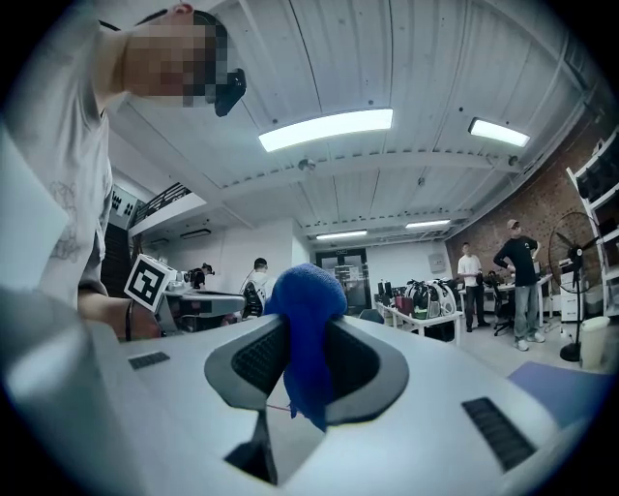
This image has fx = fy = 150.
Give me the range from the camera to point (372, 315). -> 2.302 m
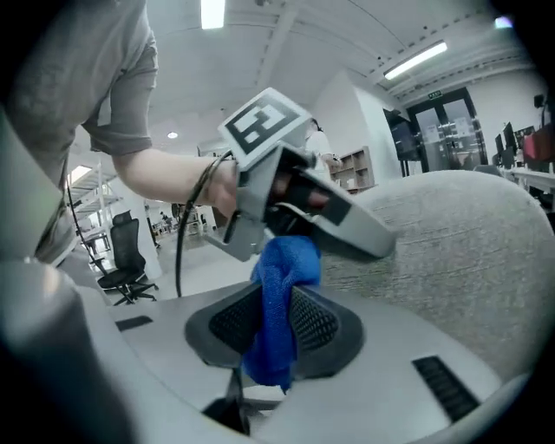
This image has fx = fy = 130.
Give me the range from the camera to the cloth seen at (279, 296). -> 0.085 m
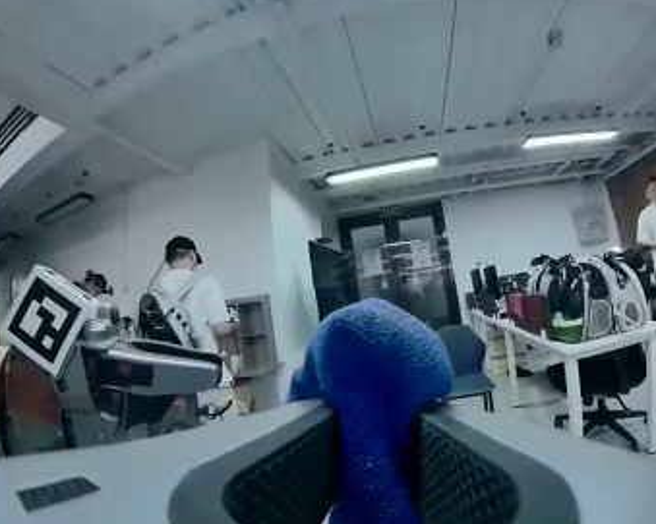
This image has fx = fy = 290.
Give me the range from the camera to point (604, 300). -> 1.018 m
